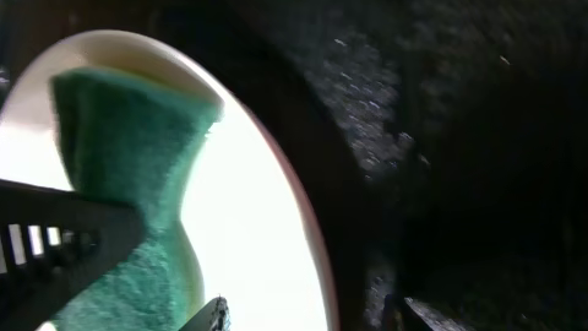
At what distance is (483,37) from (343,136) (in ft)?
0.134

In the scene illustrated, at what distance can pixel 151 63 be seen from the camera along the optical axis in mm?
126

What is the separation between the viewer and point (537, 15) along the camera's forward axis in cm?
8.3

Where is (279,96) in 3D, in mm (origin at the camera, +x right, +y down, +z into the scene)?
(-4, -20, 117)

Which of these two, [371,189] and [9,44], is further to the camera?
[9,44]

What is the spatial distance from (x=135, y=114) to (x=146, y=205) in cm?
3.1

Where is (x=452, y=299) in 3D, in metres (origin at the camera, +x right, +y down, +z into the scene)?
(0.039, 0.033, 0.095)

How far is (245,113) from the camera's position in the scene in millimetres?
117

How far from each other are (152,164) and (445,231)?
0.093 meters

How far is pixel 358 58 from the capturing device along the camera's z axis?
10.5 cm

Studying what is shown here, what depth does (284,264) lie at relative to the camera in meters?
0.117

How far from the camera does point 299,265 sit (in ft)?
0.370

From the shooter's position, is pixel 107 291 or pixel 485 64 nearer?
pixel 485 64

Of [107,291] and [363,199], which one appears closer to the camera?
[363,199]

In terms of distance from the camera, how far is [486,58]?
0.089 m

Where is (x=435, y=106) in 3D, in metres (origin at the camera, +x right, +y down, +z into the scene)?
(0.034, -0.014, 0.095)

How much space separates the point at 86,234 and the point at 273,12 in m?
0.086

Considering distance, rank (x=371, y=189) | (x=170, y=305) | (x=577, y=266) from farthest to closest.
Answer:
(x=170, y=305) > (x=371, y=189) > (x=577, y=266)

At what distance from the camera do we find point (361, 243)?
0.108m

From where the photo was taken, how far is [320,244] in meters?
0.111

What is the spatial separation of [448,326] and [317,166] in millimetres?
54

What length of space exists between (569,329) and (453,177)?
0.133 ft

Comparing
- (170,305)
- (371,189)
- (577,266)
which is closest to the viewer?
(577,266)
